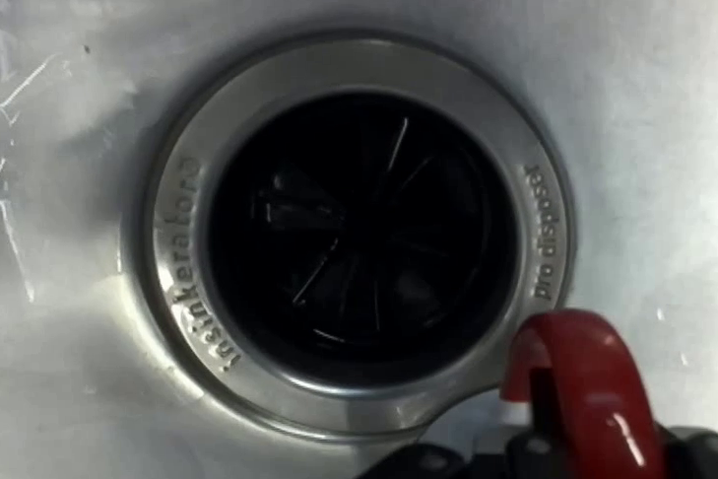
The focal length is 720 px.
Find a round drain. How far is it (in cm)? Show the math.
Position in the image: (359, 236)
Endpoints: (175, 336), (534, 132)
Size in pixels = √((534 - 175)² + (336 - 132)²) = 413 px
Real size ≈ 11.3 cm
Distance = focal length × real size / size in pixels = 720 × 11.3 / 413 = 19.7 cm
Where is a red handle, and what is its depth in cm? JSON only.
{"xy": [565, 342], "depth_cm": 14.4}
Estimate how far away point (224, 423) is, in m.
0.216
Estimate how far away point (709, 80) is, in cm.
18.6
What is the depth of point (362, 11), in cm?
17.3
